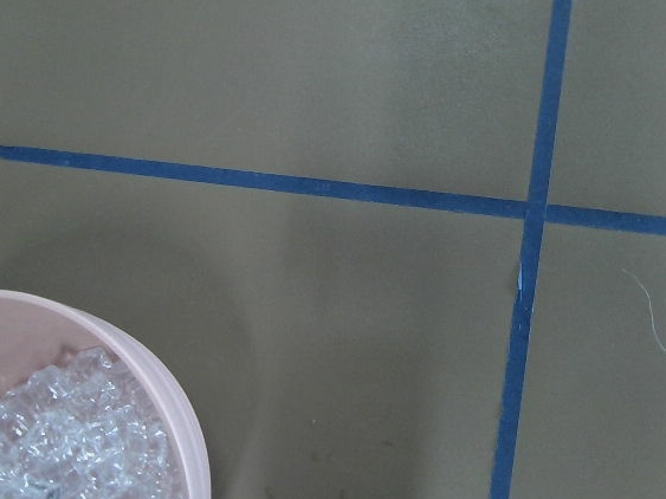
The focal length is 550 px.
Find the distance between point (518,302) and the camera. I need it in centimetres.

Looking through the camera, point (518,302) is about 30.3 cm away.

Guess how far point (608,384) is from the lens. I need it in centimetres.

From where the picture was taken, point (608,384) is about 29.2 cm away.

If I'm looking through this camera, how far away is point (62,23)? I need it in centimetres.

The camera is separated from point (62,23) by 36.3 cm.

